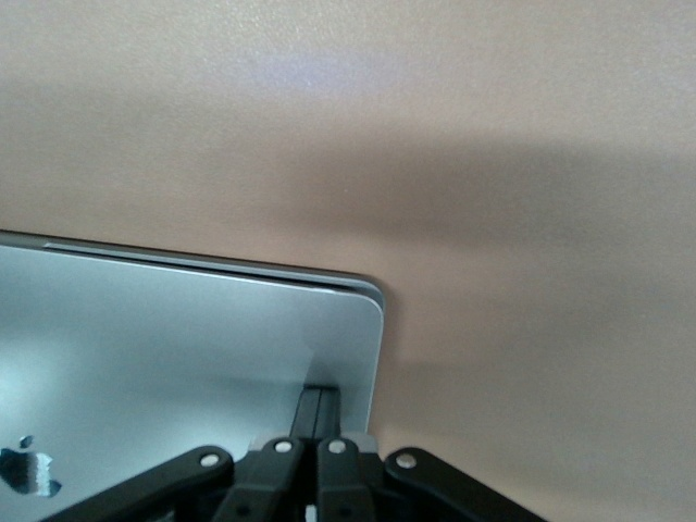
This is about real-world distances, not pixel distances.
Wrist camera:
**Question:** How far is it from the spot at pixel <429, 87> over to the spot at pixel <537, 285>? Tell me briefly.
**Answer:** The distance is about 8.1 cm.

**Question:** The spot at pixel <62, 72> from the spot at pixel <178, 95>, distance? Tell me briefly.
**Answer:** Straight line: 3.9 cm.

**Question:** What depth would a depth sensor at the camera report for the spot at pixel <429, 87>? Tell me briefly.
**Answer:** Maybe 13.3 cm.

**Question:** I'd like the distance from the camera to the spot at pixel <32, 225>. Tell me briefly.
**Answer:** The spot at pixel <32, 225> sits about 15.9 cm away.

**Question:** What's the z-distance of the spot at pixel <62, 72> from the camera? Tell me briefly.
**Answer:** 13.8 cm from the camera.

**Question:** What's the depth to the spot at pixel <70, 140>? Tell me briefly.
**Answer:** Around 14.6 cm.

